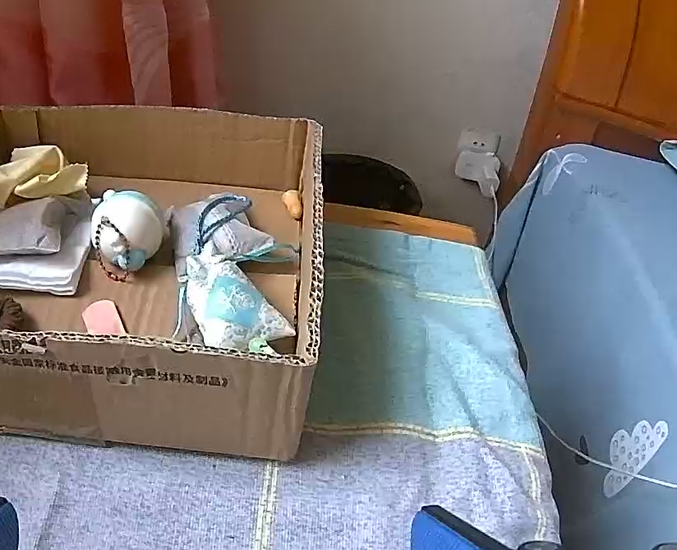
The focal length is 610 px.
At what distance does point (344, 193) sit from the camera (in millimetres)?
1215

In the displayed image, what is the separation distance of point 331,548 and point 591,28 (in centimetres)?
94.0

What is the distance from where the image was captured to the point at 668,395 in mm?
625

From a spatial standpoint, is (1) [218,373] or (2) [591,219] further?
(2) [591,219]

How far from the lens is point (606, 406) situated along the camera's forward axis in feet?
2.421

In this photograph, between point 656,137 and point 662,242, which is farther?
point 656,137

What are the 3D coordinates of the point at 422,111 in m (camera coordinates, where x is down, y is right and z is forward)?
(-0.327, 0.175, 1.188)

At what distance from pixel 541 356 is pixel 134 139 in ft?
2.385

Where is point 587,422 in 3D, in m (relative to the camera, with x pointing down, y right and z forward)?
(0.185, 0.346, 0.771)

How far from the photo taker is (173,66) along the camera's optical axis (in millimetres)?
795

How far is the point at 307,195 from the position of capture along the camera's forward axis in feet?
1.295

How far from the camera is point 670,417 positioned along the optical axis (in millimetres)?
613

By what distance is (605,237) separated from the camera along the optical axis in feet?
2.669

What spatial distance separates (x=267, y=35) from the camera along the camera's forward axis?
106.5 centimetres

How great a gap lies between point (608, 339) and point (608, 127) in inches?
17.07

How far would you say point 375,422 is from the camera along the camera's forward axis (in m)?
0.329

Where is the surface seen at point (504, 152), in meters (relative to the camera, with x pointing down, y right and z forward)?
(-0.262, 0.355, 1.243)

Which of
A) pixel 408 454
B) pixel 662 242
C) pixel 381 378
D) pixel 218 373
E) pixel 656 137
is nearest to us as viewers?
pixel 218 373

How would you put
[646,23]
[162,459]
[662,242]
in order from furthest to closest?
[646,23] > [662,242] > [162,459]

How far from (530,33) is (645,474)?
0.823 metres

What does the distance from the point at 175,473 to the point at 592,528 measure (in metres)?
0.620

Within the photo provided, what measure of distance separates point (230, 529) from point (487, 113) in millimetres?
1092

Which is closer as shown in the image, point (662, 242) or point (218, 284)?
point (218, 284)
